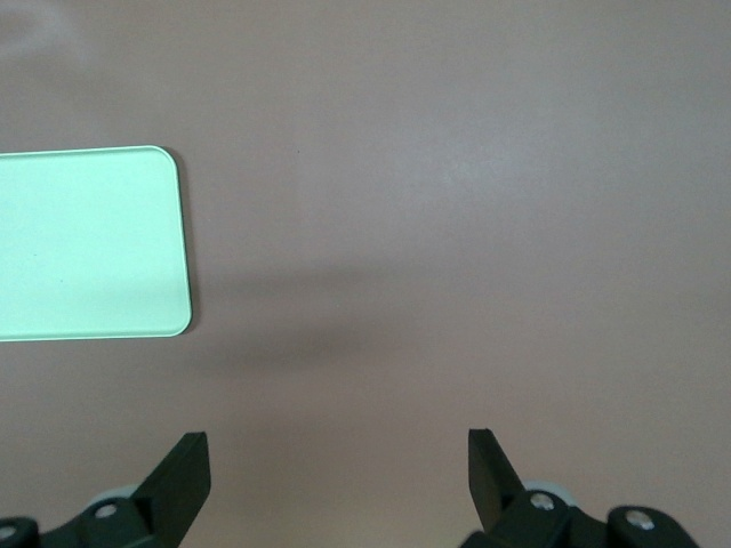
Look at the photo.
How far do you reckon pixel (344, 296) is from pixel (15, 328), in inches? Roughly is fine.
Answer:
around 19 in
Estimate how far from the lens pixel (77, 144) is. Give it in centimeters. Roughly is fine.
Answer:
around 60 cm
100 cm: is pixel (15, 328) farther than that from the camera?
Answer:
nope
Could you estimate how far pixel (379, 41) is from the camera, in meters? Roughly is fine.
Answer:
around 0.56 m
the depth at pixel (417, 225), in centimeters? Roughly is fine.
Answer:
around 60 cm
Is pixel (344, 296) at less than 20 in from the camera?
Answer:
nope
